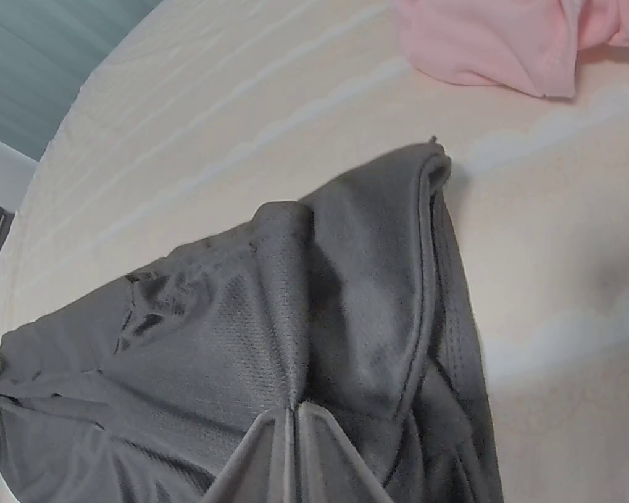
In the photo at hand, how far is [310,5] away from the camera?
0.246 metres

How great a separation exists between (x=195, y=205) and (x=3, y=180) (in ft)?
8.237

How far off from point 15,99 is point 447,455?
2.465 m

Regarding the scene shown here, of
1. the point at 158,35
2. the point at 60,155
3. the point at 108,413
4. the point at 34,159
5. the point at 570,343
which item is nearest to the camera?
the point at 570,343

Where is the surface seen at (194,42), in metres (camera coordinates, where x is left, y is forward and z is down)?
(0.164, 0.379, -0.294)

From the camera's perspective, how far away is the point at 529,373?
0.089 metres

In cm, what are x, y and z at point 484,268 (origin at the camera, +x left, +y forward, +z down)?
(-6.1, 10.8, 0.6)

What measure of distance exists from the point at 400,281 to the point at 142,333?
0.153m

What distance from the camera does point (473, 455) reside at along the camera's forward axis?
0.263 ft

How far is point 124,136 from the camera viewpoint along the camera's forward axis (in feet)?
1.229

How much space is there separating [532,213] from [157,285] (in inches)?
7.74

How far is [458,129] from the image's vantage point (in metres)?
0.132

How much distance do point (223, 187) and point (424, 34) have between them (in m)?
0.149

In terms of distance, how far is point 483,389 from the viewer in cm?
9.2

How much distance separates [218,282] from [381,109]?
12.0 cm

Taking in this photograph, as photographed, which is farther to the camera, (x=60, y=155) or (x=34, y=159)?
(x=34, y=159)

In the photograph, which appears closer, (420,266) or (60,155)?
(420,266)

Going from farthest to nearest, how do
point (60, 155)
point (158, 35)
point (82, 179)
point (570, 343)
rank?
1. point (60, 155)
2. point (158, 35)
3. point (82, 179)
4. point (570, 343)

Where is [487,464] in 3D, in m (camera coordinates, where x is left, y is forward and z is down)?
(-0.053, 0.080, 0.063)

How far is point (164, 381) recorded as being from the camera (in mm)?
135

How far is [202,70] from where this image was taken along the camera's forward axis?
0.314m

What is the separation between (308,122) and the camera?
0.183 m

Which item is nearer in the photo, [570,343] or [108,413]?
[570,343]
